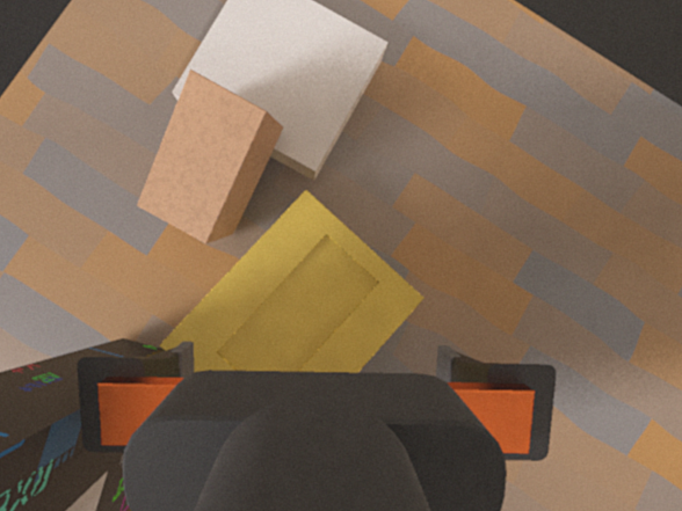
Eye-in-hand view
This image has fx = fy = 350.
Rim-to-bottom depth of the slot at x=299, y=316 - 0.3 centimetres
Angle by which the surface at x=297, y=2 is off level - 0°
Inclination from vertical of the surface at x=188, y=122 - 72°
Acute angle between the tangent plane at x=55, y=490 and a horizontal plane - 90°
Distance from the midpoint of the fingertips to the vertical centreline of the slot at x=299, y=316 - 1.7 centimetres
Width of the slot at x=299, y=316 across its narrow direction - 4.1 centimetres
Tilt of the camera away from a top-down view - 9°
